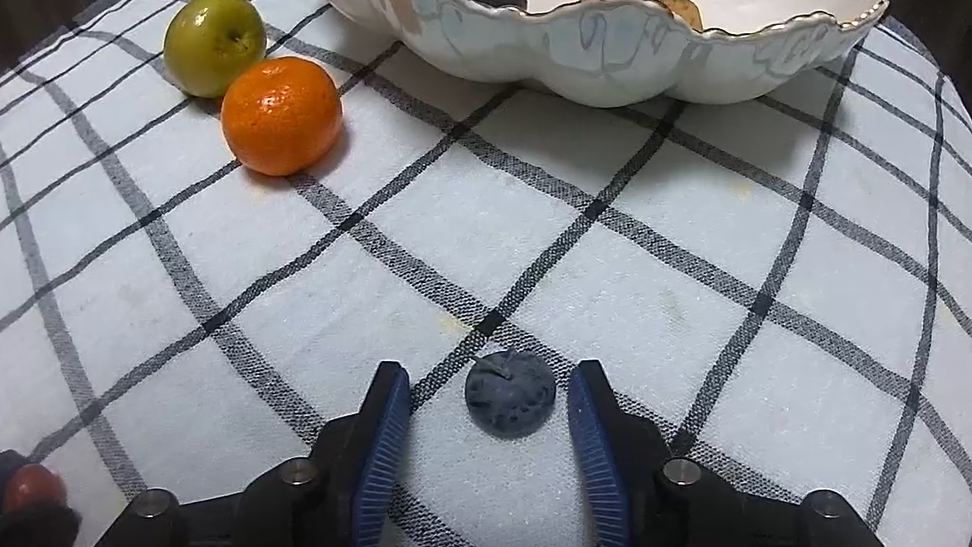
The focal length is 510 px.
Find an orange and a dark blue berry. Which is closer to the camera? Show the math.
Orange: pixel (281, 115), depth ≈ 15.5 cm
Dark blue berry: pixel (509, 399), depth ≈ 11.5 cm
Depths: 11.5 < 15.5
Closer to the camera: dark blue berry
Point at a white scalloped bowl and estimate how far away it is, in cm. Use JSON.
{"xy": [748, 57], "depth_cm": 13.4}
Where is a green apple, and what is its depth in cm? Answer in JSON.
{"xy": [215, 45], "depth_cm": 17.9}
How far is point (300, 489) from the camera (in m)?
0.071
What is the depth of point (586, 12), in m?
0.120
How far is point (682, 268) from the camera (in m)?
0.150
